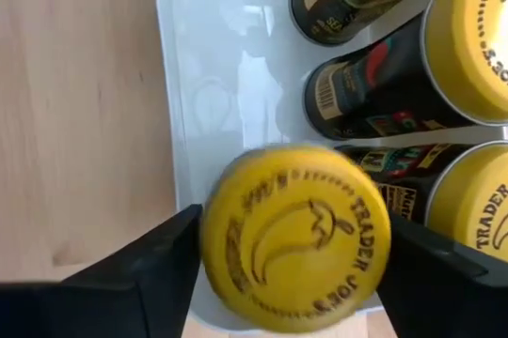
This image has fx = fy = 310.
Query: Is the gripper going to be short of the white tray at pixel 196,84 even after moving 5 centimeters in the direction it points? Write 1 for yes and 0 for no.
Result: 1
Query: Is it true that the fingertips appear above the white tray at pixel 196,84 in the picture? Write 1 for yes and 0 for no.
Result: 0
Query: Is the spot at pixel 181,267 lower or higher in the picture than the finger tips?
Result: lower
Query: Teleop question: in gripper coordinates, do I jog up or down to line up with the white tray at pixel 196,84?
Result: up
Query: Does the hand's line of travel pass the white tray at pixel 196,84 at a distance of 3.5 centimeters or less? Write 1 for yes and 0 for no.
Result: 0
